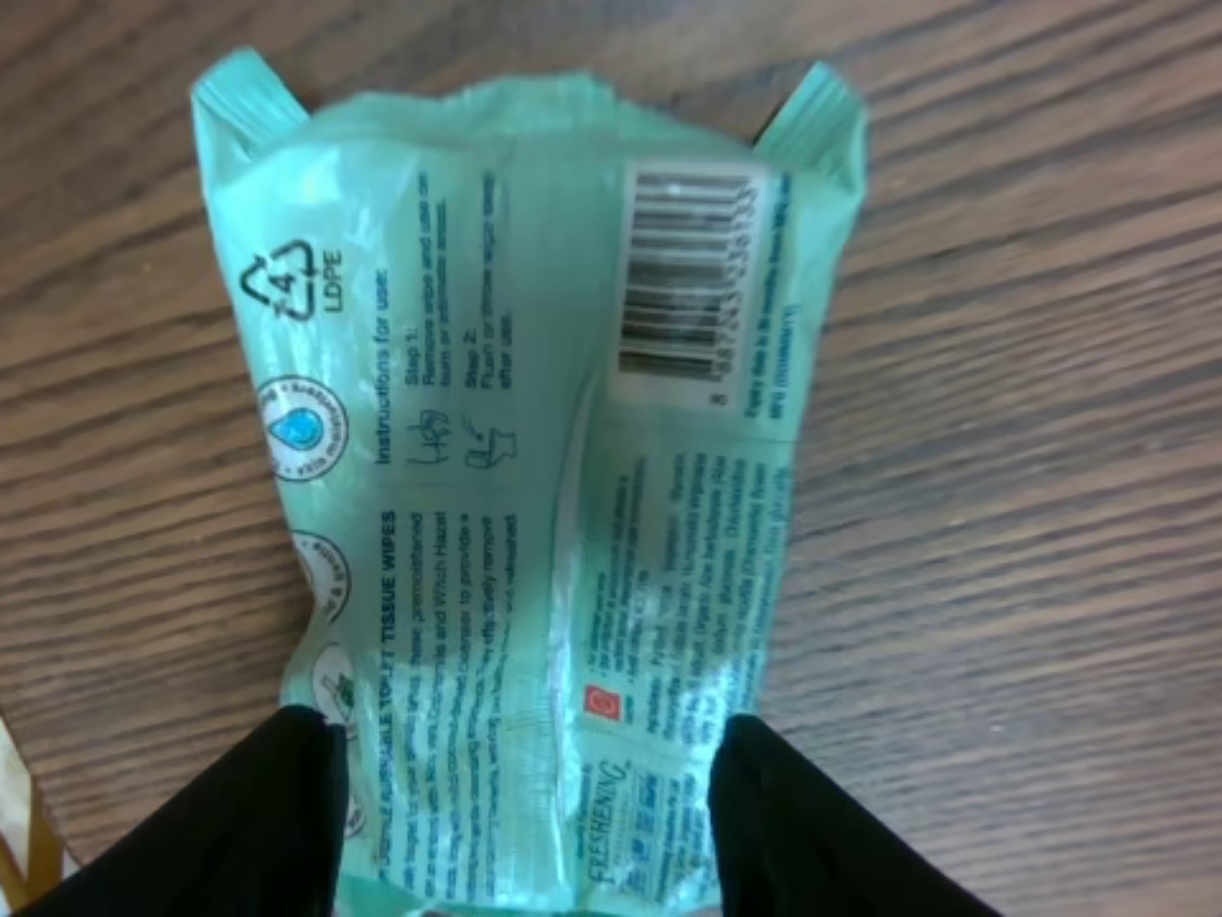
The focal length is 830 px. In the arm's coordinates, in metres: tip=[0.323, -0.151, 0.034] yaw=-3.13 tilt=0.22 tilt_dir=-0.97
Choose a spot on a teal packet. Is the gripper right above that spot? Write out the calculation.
Teal packet: at (525, 258)
Spot straight below the gripper: (524, 688)
Error right in the image ≈ 0.000 m
Error up in the image ≈ 0.055 m
Image right, in the arm's axes = (cos(yaw), sin(yaw)) = (cos(-3.13), sin(-3.13)) = (-1.000, -0.012)
Image up, in the arm's axes = (-sin(yaw), cos(yaw)) = (0.012, -1.000)
Move = error right · image right + error up · image up = 0.000 · (-1.000, -0.012) + 0.055 · (0.012, -1.000) = (0.001, -0.055) m
New position = tip + move = (0.323, -0.151) + (0.001, -0.055) = (0.324, -0.206) m
Distance to move = √(0.001² + (-0.055)²) = 0.055 m
Lined up (within 0.02 m)? 0.055 ≥ 0.02, so no
